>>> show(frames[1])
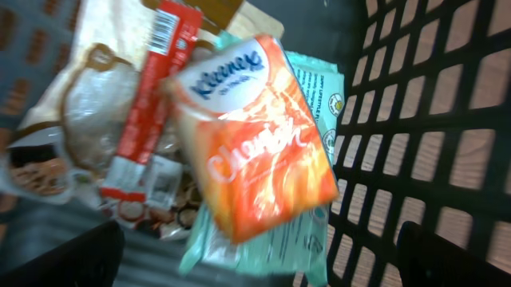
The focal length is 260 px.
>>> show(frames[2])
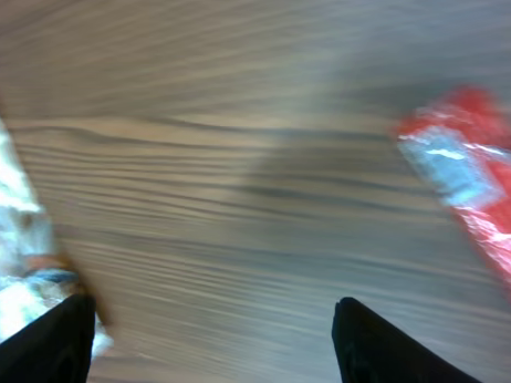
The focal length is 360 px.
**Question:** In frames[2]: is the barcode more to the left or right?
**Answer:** right

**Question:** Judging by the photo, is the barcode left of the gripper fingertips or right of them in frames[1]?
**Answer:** left

